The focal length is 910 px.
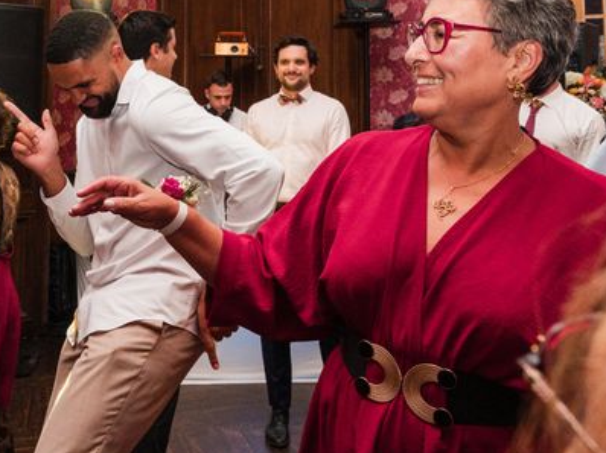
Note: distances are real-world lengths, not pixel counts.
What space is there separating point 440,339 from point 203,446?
3.00 meters

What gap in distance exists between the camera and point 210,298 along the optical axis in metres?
1.80

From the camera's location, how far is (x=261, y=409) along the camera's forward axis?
497cm

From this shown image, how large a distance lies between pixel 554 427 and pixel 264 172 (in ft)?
6.73

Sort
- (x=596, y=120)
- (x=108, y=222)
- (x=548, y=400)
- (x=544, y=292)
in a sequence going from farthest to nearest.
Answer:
(x=596, y=120) → (x=108, y=222) → (x=544, y=292) → (x=548, y=400)

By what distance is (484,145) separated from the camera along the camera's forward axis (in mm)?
1687

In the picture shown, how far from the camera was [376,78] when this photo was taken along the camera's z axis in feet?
23.2

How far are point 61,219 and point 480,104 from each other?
54.4 inches

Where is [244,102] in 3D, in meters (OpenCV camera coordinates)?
(-0.48, -1.01, 7.37)

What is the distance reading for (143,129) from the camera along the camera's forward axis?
2.47 metres

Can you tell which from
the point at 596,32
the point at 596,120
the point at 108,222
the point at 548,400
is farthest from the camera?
the point at 596,32

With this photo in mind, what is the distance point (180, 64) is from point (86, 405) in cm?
578

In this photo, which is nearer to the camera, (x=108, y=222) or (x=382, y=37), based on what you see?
(x=108, y=222)

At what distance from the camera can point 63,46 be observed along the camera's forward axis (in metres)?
2.52

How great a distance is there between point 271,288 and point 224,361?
13.6 ft

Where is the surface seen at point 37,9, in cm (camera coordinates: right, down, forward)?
(-185, -151, 626)

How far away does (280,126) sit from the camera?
608 centimetres

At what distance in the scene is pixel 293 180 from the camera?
19.6ft

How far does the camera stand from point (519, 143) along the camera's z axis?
171 cm

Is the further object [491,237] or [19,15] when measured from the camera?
[19,15]

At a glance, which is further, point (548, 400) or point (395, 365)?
point (395, 365)

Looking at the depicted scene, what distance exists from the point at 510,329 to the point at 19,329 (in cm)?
225

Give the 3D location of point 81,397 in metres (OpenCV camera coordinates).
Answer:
(-0.56, 0.43, 2.26)
